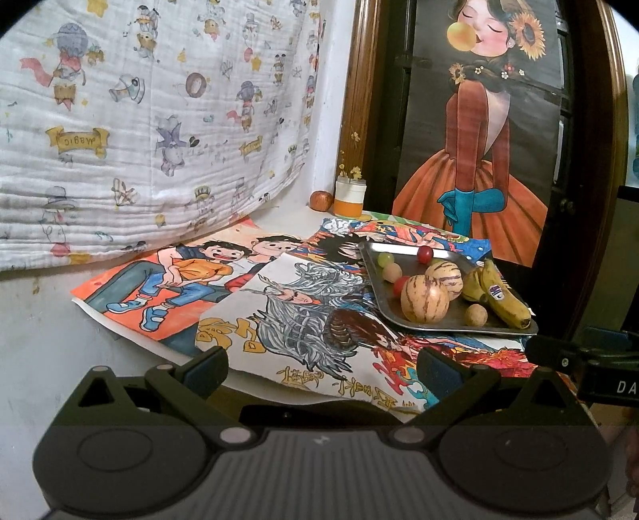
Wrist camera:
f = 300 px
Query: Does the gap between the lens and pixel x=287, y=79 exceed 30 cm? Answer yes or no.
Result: Yes.
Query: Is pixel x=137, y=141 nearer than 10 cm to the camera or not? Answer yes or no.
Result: No.
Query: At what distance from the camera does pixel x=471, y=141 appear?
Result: Approx. 86.5 cm.
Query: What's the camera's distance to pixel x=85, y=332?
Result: Approx. 21.3 cm.
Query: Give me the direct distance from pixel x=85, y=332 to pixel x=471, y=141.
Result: Approx. 112.5 cm.
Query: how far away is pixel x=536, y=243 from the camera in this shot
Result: Approx. 89.7 cm.
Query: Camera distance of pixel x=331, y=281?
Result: Approx. 36.6 cm.
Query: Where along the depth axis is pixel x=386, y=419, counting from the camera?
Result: Approx. 16.8 cm.
